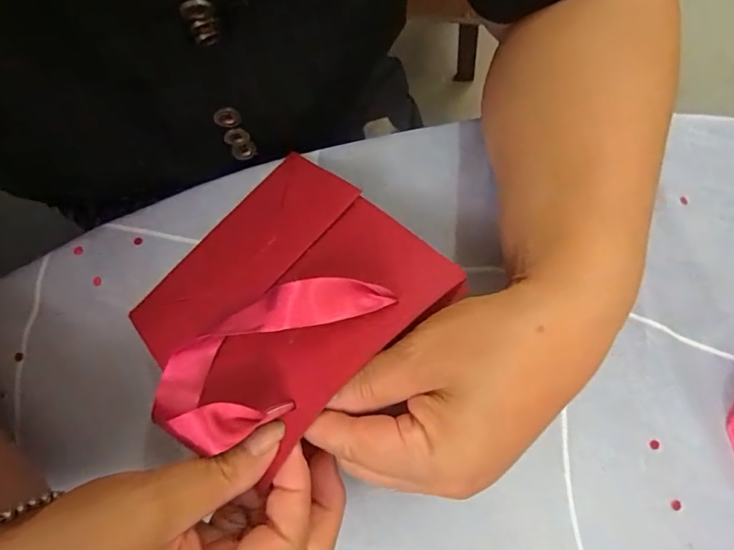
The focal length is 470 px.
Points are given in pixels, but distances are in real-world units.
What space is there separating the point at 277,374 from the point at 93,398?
0.130m

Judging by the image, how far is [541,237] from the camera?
20.2 cm

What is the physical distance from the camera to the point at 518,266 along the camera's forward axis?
218 millimetres

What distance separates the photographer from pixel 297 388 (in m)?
0.204

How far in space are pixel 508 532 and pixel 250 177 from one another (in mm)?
261

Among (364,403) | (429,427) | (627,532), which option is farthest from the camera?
(627,532)

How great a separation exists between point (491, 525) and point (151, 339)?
20.7cm

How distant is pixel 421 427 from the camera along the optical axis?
0.569ft

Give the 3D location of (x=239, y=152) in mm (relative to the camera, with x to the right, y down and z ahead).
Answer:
(-78, -75, 284)

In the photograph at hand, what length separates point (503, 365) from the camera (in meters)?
0.169

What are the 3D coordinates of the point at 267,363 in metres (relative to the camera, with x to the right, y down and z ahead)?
(-0.046, 0.041, 0.215)

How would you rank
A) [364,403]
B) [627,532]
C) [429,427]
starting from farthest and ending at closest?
1. [627,532]
2. [364,403]
3. [429,427]

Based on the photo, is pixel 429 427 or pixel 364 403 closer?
pixel 429 427

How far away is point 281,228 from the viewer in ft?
0.833

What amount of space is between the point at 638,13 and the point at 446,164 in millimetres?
119

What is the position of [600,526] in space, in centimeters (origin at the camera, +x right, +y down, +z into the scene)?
(12.3, 13.3, 25.2)

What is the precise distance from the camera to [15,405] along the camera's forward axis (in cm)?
25.6

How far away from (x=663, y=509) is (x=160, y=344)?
280 mm

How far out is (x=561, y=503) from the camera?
255 millimetres

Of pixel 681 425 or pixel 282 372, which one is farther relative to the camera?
pixel 681 425

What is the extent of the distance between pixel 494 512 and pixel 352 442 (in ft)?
0.381

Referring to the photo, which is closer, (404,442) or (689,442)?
(404,442)

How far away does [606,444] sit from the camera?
26.0 centimetres
